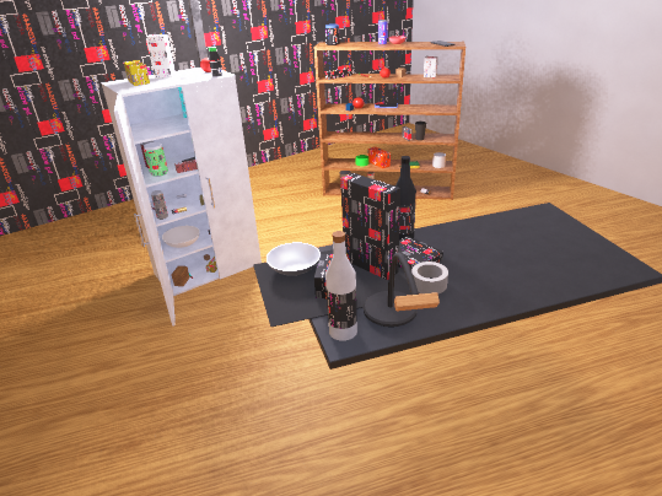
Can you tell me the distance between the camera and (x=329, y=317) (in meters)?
1.328

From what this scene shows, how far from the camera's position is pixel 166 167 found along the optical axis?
96.27 inches

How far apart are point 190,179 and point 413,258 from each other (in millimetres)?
1575

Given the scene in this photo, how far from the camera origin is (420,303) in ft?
3.474

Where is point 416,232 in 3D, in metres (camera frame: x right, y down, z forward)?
(0.308, -0.055, 1.821)

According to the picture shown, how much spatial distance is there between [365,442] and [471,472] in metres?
0.375

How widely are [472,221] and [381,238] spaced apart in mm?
523

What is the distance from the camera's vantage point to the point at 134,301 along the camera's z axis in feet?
8.665

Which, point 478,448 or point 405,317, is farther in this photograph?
point 478,448

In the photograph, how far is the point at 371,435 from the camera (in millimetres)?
1843

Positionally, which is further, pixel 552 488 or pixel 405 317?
pixel 552 488

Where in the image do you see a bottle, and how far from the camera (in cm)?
(340, 292), 126.4 cm

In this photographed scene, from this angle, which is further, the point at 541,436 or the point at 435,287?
the point at 541,436

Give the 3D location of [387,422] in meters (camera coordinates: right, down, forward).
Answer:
(0.211, 0.652, 1.886)

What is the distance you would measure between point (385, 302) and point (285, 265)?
15.11 inches

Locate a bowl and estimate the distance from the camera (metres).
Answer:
(294, 258), 1.693 metres

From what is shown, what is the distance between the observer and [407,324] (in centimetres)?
138.5

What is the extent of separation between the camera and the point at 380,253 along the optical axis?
1.542 m

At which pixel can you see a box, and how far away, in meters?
(370, 222), 1.518 meters

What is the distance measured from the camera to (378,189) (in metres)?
1.449
